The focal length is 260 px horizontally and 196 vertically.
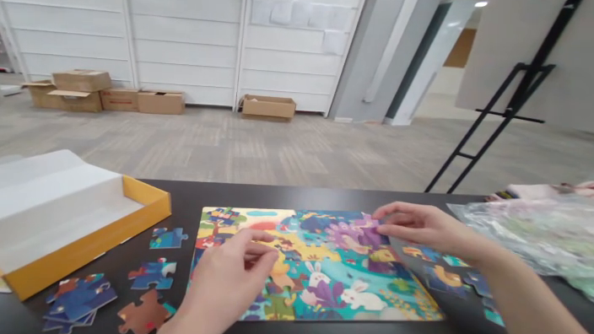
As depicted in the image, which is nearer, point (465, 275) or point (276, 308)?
point (276, 308)

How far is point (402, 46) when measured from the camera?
2.820 m

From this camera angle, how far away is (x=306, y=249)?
419 mm

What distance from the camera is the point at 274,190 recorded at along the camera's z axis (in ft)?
5.583

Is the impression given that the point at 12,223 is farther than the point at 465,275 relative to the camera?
No

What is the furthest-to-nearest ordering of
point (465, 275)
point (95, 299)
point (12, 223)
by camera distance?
point (465, 275), point (12, 223), point (95, 299)

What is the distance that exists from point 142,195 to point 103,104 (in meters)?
2.750

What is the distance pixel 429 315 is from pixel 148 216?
1.324 feet

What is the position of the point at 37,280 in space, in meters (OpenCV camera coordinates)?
(-0.292, 0.171, 0.253)

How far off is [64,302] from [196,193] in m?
1.258

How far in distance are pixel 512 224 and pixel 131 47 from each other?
3154 mm

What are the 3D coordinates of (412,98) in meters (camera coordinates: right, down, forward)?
(1.314, -1.080, 3.361)

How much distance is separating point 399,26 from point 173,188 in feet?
9.115

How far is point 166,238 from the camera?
1.236 ft

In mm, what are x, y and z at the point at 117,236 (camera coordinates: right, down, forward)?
(-255, 132, 335)

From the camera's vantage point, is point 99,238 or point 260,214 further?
point 260,214

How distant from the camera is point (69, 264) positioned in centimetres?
28.1

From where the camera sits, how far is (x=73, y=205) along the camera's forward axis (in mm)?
350

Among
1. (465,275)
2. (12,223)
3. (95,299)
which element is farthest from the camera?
(465,275)

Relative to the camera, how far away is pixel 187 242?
37.7 centimetres

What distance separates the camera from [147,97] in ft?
7.922

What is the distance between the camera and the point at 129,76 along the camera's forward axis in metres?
2.465

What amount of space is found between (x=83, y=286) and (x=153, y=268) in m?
0.079
